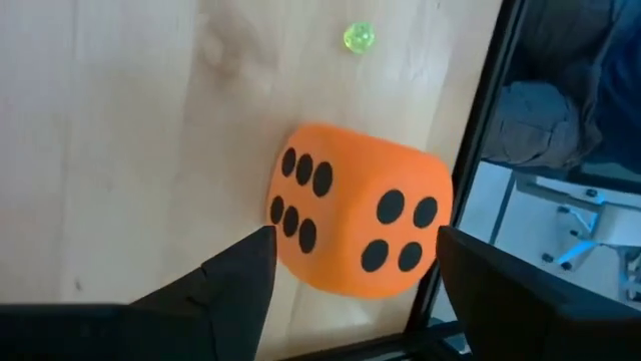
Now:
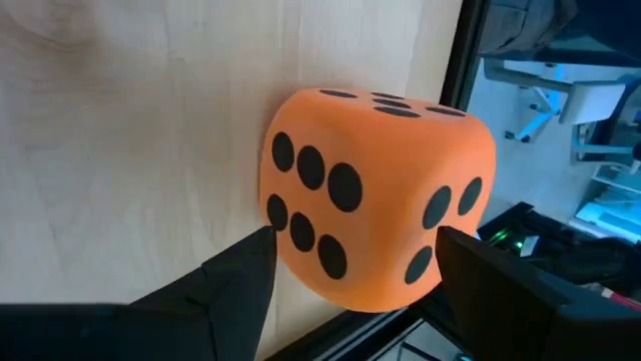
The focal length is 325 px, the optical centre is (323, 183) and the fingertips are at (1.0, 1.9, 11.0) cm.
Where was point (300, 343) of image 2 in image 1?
[311, 356]
